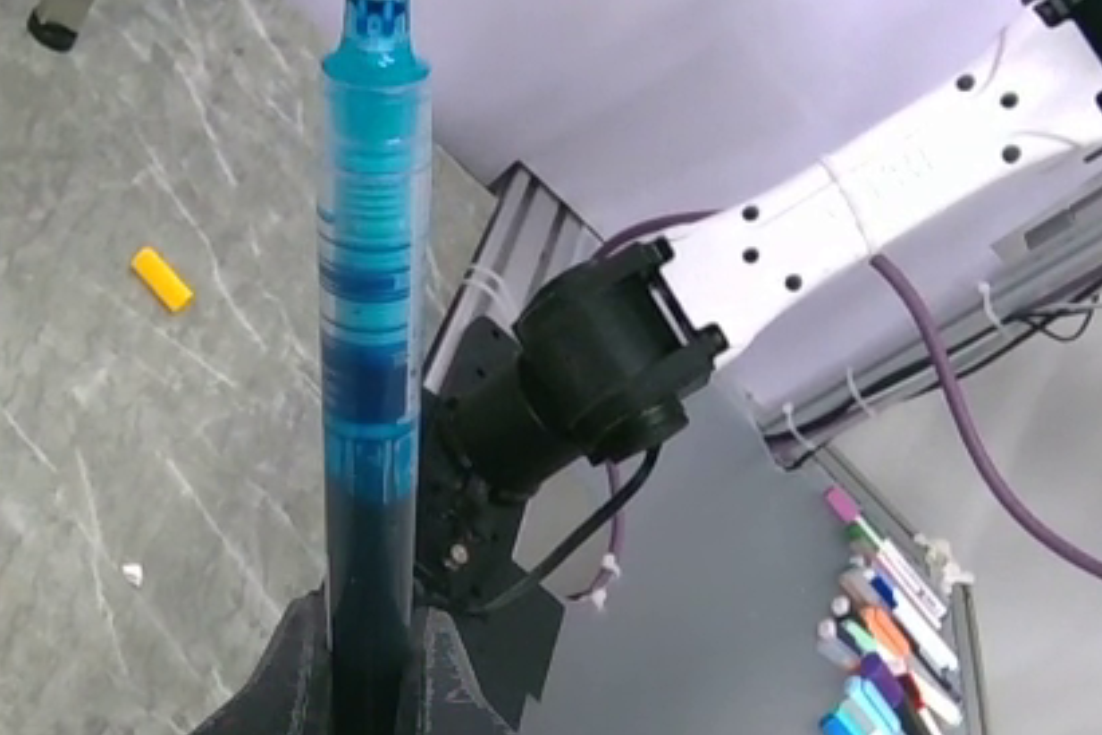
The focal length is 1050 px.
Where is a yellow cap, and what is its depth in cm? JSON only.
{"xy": [159, 277], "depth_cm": 47.9}
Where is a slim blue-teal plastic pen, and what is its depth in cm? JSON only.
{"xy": [374, 202], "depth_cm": 8.9}
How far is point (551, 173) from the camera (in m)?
0.764
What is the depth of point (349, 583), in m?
0.113
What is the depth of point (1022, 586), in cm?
100.9
